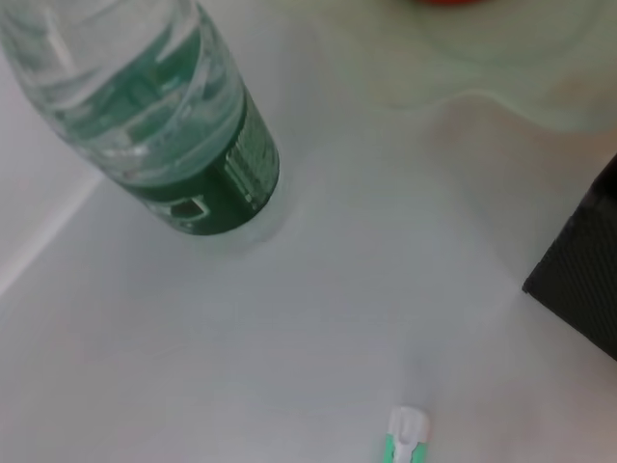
- Say the depth of the bottle near (165,126). Give it in metres. Leave out the unit.
= 0.170
- How far away does the spot at pixel (557,58) sit from the point where this was shot, in metres? Leave out the unit.
= 0.271
- Give me the range from the camera to the spot at pixel (36,431). Give it in metres. Leave out the unit.
= 0.253
- Please report the distance between the lens and the spot at pixel (594,219). Give it in metres. Leave out the unit.
= 0.152
- Quick one: depth of the spot at pixel (400,21), in metres? Leave out the unit.
= 0.292
